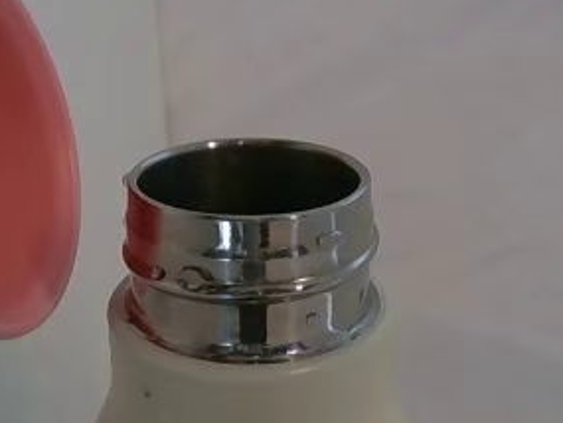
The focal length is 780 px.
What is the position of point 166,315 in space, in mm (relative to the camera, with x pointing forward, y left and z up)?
(120, 18, -16)

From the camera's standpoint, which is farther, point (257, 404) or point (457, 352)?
point (457, 352)

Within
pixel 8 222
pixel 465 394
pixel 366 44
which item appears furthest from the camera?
pixel 366 44

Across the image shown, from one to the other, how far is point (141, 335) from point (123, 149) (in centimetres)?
30.7

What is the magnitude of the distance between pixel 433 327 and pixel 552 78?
150 millimetres

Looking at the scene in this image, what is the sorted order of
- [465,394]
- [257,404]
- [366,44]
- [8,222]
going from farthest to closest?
[366,44] > [465,394] > [8,222] > [257,404]

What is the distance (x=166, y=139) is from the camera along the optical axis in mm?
496

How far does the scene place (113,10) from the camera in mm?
435

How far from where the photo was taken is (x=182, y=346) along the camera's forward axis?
119 millimetres

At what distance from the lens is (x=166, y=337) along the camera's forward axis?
4.74 inches

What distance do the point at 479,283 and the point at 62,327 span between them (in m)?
0.233

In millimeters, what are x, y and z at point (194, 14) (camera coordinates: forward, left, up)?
(503, 56, 123)

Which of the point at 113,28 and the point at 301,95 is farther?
the point at 301,95

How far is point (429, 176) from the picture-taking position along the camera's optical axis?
1.482ft

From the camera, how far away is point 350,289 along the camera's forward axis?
123mm

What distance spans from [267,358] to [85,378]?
0.775 ft

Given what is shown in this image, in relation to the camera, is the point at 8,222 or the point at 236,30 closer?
the point at 8,222

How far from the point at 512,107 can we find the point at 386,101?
69 millimetres

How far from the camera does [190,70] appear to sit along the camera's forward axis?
498 mm

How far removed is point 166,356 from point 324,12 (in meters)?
0.389

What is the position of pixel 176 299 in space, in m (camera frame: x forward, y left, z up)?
(0.118, 0.016, -0.014)

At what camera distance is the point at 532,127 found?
44.4cm

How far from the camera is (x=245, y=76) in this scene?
488mm
